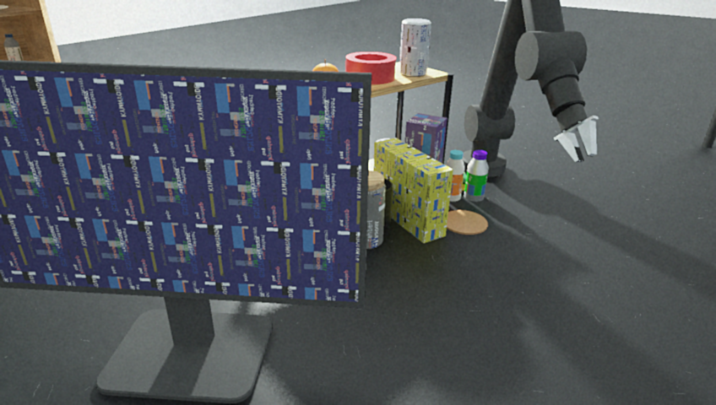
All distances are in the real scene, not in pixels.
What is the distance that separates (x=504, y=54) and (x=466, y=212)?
1.224 feet

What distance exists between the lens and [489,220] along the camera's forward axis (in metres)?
1.116

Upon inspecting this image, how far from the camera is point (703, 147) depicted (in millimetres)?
1544

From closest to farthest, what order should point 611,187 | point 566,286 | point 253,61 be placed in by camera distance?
point 566,286 → point 611,187 → point 253,61

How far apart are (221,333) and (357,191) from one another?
350 mm

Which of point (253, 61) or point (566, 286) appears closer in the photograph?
point (566, 286)

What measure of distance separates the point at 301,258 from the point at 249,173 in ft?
0.433

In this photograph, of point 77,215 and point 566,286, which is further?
point 566,286

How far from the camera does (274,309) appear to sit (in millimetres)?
839

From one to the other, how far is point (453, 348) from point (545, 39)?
1.976ft

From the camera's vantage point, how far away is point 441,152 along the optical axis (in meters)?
1.141

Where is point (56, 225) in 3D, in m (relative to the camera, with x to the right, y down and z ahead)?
(-0.391, 0.030, 0.647)

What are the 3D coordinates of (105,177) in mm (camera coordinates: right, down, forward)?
(-309, -30, 608)

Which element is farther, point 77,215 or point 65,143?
point 77,215

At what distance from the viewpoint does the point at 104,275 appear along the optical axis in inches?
26.79

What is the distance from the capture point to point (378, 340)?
77.8cm

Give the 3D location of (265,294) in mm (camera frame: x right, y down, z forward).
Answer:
(-126, 125, 677)

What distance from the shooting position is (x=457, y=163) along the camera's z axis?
1155mm

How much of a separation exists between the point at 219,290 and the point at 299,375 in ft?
0.555

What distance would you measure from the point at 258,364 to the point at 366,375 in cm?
15.5

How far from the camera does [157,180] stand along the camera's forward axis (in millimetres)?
605

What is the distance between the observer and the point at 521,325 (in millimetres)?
815

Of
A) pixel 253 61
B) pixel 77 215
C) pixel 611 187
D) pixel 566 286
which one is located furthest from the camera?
pixel 253 61
